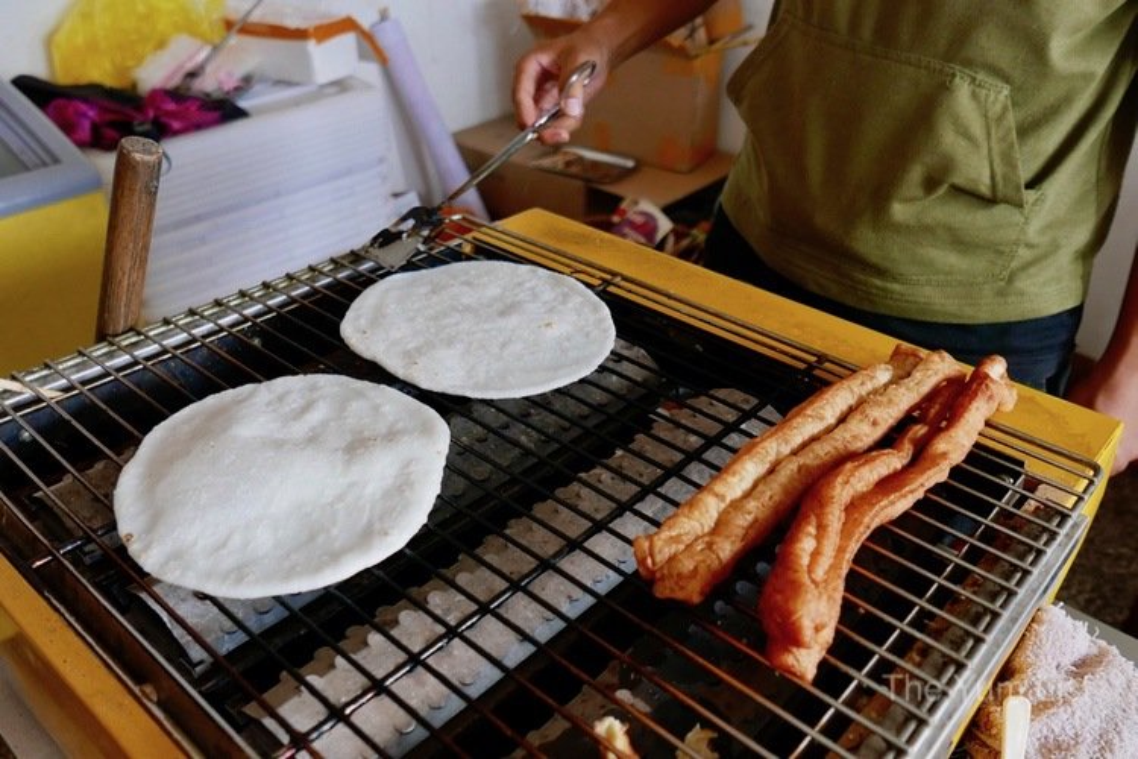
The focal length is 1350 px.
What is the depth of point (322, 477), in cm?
83.0
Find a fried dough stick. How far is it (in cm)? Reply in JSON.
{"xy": [859, 515], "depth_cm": 77.1}
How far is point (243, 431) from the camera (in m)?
0.855
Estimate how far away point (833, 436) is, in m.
0.827
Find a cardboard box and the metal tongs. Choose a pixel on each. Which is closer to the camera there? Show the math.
Cardboard box: pixel (571, 190), depth: about 207.0 cm
Metal tongs: pixel (433, 216), depth: about 106.2 cm
Comparison: 106.2 < 207.0
Answer: metal tongs
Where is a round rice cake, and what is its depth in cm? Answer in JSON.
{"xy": [281, 485], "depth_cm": 82.1}
